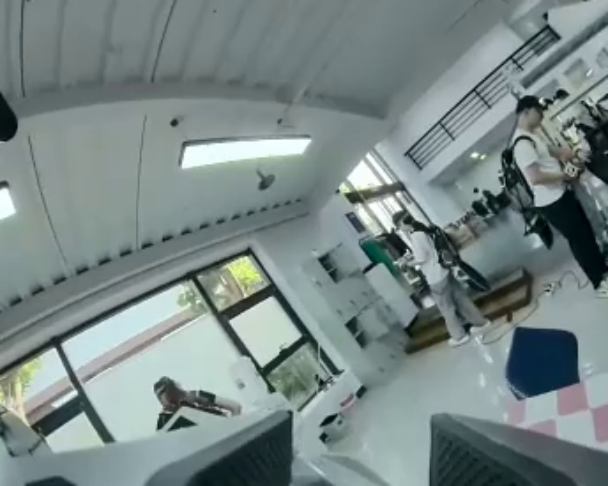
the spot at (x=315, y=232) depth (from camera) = 4.29 metres.
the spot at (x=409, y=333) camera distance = 3.44 metres.
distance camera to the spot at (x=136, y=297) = 2.88 metres.
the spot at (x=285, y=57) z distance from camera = 1.91 metres.
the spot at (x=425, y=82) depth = 2.80 metres.
